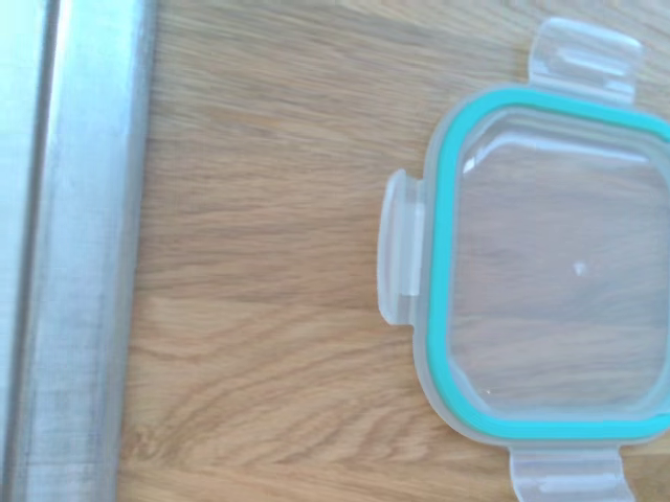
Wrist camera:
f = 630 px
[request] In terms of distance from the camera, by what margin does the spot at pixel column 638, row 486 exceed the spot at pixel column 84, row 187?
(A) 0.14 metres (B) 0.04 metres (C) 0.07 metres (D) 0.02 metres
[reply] C
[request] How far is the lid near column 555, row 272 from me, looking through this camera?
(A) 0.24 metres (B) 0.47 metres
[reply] A
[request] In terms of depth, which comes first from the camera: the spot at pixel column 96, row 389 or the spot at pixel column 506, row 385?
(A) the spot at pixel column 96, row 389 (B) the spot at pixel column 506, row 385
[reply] A
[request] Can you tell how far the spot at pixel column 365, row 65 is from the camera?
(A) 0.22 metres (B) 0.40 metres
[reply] A
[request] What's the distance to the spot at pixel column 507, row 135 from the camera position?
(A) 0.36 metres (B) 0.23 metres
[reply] B
